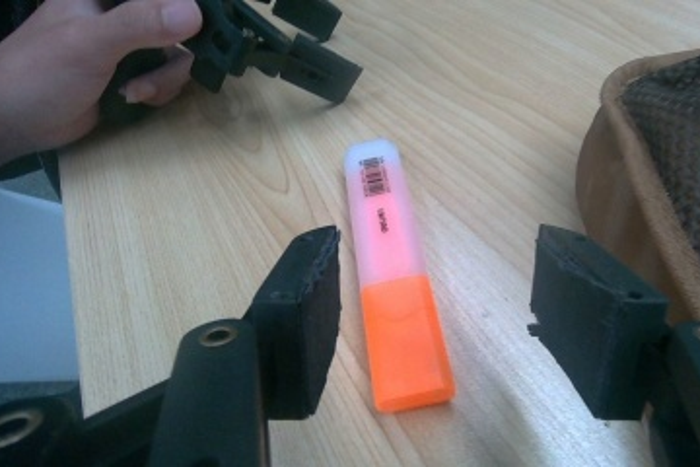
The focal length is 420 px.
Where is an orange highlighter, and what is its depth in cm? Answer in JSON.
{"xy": [413, 380], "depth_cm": 12.5}
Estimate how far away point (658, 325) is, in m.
0.069
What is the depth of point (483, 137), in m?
0.208
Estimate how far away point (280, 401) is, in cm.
7.5
